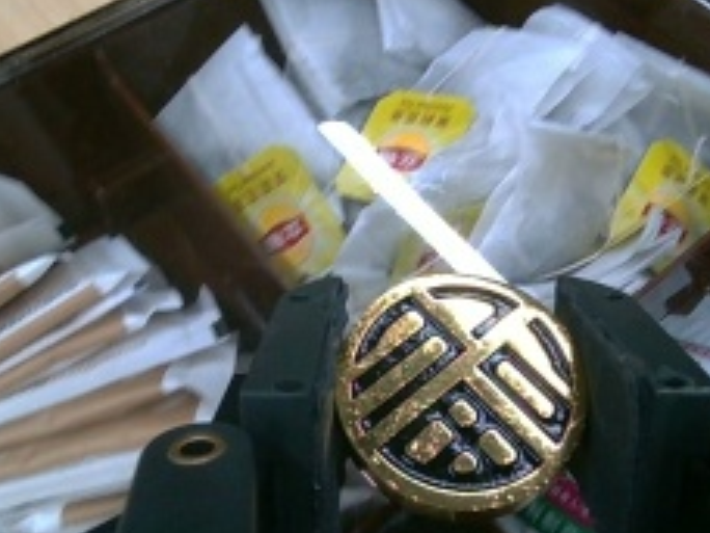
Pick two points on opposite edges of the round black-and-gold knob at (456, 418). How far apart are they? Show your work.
Actual size ≈ 3.1 cm
Edge pixels: (443, 511), (477, 277)
Apparent size = √((477 − 443)² + (511 − 277)²) = 236 px
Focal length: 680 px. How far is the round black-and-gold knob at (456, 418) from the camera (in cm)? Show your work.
Distance from the camera = focal length × actual size ÷ apparent size = 680 × 3.1 ÷ 236 = 8.9 cm
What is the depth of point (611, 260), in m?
0.140
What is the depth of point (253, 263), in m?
0.142
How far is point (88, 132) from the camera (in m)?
0.171
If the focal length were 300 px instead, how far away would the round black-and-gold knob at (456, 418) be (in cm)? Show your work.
Distance from the camera = focal length × actual size ÷ apparent size = 300 × 3.1 ÷ 236 = 3.9 cm
